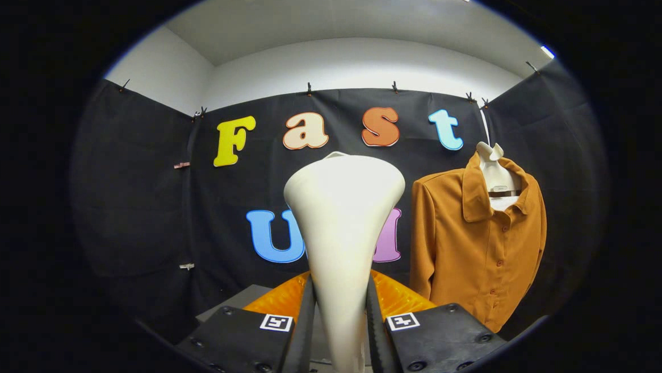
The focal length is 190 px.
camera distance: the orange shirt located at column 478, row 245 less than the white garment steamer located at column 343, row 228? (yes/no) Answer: No.
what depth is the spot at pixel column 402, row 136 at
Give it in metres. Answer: 0.900 metres.
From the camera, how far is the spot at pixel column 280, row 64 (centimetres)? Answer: 111.0 centimetres.
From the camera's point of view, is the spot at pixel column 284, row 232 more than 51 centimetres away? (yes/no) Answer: Yes.
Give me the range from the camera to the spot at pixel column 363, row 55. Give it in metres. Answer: 1.058 metres.
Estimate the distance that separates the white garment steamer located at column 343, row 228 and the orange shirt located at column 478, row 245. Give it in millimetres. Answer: 365 millimetres.
